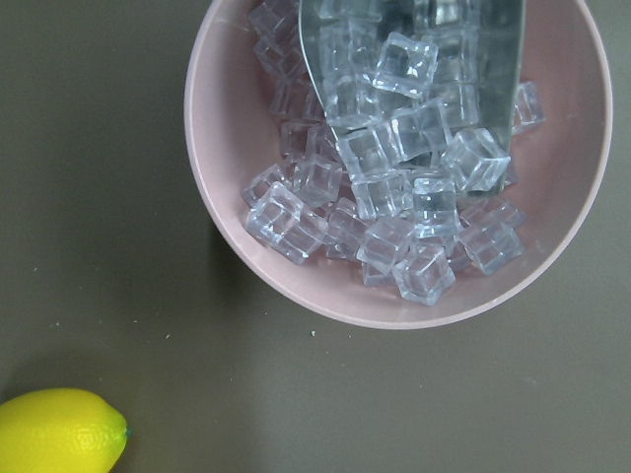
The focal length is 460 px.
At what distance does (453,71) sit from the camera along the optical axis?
0.221 metres

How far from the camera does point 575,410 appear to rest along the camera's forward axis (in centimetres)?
32.7

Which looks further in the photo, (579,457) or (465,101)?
(579,457)

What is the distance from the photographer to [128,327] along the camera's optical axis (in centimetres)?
31.1

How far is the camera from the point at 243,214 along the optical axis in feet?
0.798

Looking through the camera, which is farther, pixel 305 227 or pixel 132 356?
pixel 132 356

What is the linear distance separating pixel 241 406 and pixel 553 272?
0.238 meters

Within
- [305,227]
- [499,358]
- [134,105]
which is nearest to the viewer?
[305,227]

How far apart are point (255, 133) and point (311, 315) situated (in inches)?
5.04

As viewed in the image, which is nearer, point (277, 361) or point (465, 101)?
point (465, 101)

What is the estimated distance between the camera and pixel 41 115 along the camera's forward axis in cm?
30.0

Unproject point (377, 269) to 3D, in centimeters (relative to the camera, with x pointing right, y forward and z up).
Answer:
(3.3, 24.8, -1.9)

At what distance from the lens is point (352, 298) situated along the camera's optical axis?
245mm

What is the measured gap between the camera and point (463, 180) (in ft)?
0.737

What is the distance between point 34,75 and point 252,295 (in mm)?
204

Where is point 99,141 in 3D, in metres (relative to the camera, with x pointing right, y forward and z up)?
(-0.144, 0.302, 0.062)

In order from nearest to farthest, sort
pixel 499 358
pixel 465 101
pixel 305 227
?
pixel 465 101
pixel 305 227
pixel 499 358

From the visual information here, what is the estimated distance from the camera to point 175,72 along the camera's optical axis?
0.301 meters

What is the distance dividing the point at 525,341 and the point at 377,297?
0.463 feet

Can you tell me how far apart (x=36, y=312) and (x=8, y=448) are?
8.6cm

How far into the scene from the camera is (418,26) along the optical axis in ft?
0.714

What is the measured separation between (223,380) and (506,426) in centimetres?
20.4

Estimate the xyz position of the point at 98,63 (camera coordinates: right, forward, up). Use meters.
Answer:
(-0.144, 0.299, 0.113)
